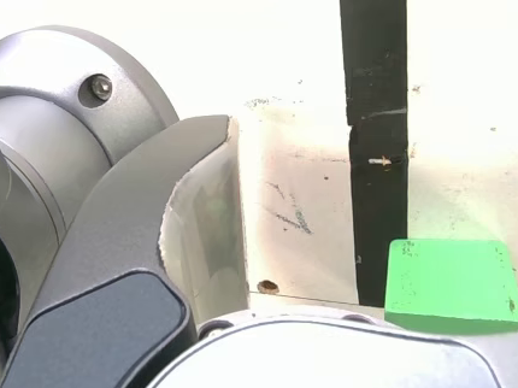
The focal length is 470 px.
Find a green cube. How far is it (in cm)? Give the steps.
Position in the image: (449, 287)
Opposite edges: (387, 287), (517, 287)
Span in pixels = 517 - 387 = 130 px
Physical span: about 3.9 cm
Distance from the camera = focal length * physical span / span in pixels = 470 * 3.9 / 130 = 14.1 cm
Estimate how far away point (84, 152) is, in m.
0.169
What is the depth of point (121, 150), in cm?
17.7
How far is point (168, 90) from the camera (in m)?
0.182
